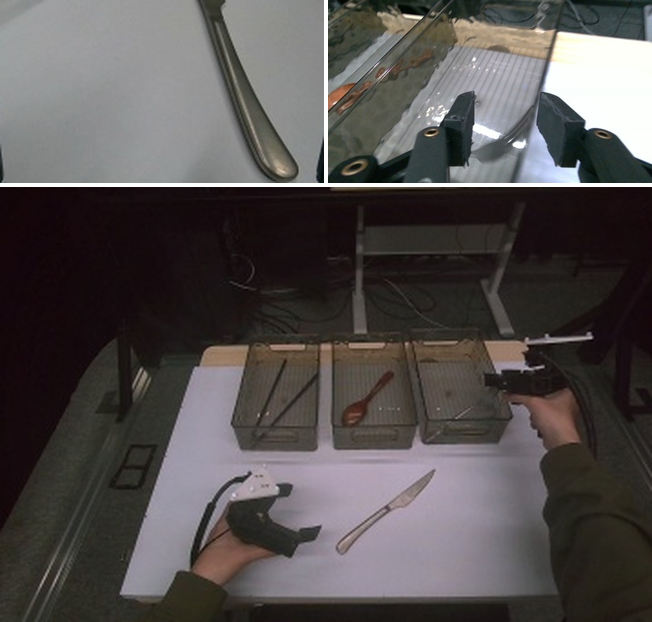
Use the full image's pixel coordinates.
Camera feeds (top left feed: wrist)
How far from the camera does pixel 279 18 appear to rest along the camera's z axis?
24.9 centimetres

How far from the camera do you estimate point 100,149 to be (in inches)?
5.51

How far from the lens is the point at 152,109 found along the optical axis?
0.16m

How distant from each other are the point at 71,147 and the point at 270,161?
0.300 ft

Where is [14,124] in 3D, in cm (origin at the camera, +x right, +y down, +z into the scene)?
(-6.5, 1.5, 13.6)

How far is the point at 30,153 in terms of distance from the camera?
0.13 meters

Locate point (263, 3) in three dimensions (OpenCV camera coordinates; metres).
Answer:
(0.077, -0.067, 0.258)

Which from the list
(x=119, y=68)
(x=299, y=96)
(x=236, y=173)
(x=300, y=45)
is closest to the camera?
(x=236, y=173)

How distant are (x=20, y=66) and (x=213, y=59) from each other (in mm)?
110

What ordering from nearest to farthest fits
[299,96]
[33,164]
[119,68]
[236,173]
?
[33,164] → [236,173] → [119,68] → [299,96]

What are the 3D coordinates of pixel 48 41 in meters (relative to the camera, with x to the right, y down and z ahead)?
(-0.062, -0.028, 0.174)

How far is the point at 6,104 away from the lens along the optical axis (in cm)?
14.2

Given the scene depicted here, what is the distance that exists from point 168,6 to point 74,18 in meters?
0.07

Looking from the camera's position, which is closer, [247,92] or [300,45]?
[247,92]

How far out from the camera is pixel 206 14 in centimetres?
22.3

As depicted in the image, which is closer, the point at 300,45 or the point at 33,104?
the point at 33,104

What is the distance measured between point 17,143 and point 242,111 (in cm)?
11.0

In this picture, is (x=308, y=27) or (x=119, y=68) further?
(x=308, y=27)

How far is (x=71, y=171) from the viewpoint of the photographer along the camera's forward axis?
13.0 cm

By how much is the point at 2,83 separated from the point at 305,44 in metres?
0.20

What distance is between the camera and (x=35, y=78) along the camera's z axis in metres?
0.15

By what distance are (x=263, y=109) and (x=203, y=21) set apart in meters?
0.08

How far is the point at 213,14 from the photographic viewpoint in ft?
0.73
